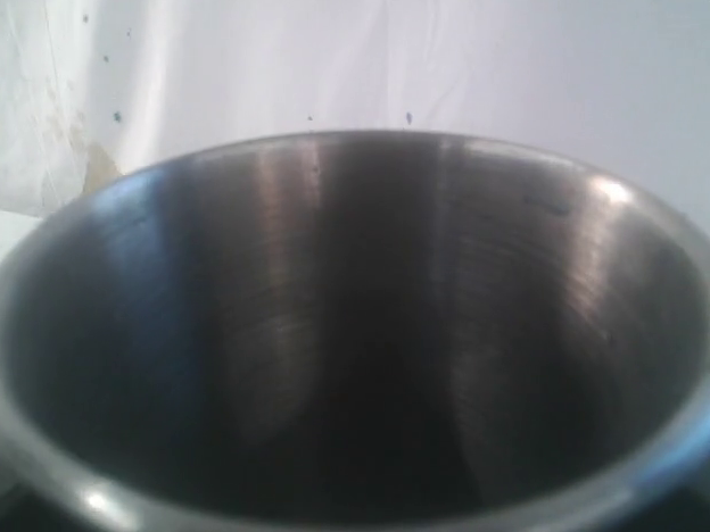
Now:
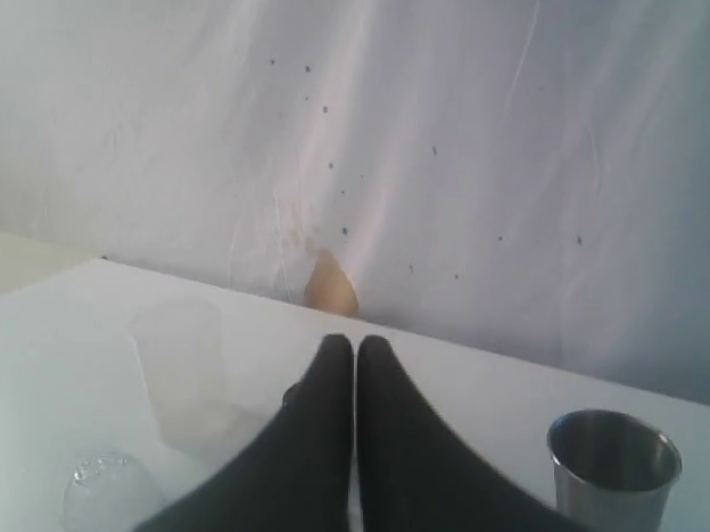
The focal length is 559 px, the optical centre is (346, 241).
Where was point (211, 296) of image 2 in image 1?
out of view
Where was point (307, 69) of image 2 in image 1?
out of view
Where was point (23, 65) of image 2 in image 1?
out of view
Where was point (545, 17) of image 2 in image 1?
out of view
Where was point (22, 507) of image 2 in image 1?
out of view
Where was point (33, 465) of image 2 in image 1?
out of view
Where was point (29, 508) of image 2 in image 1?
out of view
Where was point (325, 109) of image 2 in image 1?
out of view
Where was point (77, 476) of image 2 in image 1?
out of view
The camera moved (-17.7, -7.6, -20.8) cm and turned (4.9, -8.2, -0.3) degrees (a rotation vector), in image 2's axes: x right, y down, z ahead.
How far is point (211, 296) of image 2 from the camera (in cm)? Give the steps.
Same point in image 1: out of view, so can't triangulate
Estimated depth ≈ 109.3 cm
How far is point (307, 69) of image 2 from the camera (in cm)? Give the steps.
Same point in image 1: out of view, so can't triangulate
Estimated depth ≈ 85.4 cm
